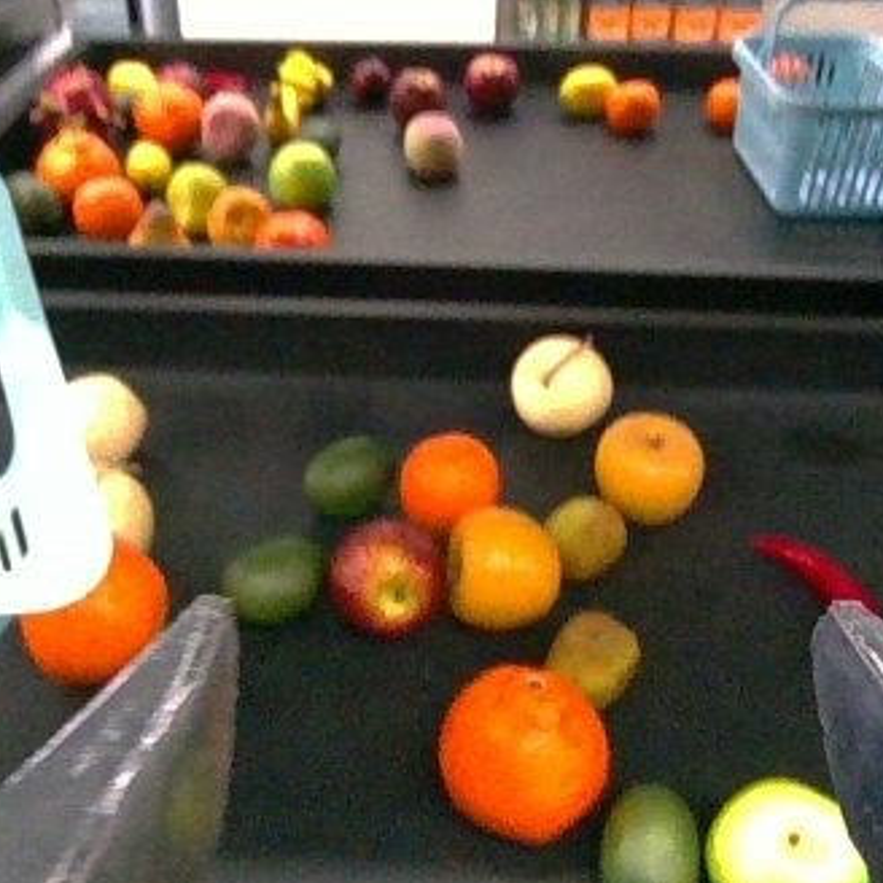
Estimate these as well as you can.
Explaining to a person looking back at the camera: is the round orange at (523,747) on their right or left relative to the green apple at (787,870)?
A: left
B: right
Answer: B
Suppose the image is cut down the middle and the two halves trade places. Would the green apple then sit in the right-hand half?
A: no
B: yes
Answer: A
